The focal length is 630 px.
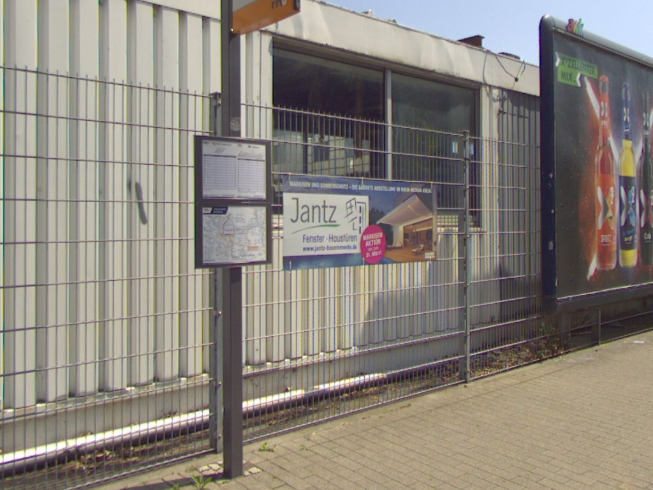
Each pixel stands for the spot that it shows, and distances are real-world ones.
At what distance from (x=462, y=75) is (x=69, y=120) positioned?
13.2ft

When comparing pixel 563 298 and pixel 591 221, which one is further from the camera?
pixel 591 221

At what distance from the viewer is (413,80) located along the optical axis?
6087mm

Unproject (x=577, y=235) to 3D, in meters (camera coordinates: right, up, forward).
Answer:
(2.54, 0.10, 6.63)

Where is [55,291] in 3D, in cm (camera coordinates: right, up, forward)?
(-157, -26, 359)

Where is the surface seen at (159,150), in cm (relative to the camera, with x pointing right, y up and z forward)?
(-104, 56, 386)

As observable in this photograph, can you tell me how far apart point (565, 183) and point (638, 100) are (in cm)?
203

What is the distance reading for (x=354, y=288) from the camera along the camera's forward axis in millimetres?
5268

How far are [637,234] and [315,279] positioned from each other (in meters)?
4.57

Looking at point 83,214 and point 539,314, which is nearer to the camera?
point 83,214

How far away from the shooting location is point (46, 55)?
3.54 m

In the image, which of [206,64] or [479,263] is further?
[479,263]

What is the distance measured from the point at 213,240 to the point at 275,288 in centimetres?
142

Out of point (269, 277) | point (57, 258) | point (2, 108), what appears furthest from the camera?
point (269, 277)

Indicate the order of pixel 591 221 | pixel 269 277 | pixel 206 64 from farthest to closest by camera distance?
pixel 591 221 > pixel 269 277 > pixel 206 64

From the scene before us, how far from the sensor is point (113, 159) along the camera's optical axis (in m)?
3.79

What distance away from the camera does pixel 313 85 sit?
259 inches

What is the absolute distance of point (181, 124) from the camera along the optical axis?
13.0 ft

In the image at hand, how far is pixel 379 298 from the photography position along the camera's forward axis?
18.0 ft

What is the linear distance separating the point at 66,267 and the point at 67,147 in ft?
2.21

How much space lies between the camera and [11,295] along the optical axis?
11.4 feet

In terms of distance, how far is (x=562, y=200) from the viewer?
645 cm

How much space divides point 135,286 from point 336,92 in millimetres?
3610
